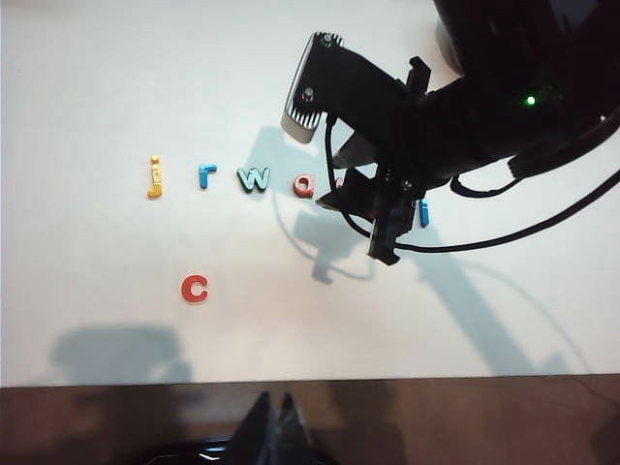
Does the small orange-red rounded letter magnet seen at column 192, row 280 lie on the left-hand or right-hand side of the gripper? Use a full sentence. To reach the small orange-red rounded letter magnet seen at column 192, row 280, the hand has to go left.
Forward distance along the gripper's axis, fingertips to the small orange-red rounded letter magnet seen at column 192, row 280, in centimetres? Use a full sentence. Counting only the direction the gripper points, the small orange-red rounded letter magnet seen at column 192, row 280 is ahead of the jaw tips by 26.3 centimetres.
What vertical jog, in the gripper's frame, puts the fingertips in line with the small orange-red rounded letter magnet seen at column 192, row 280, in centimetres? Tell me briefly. Move 15.1 centimetres down.
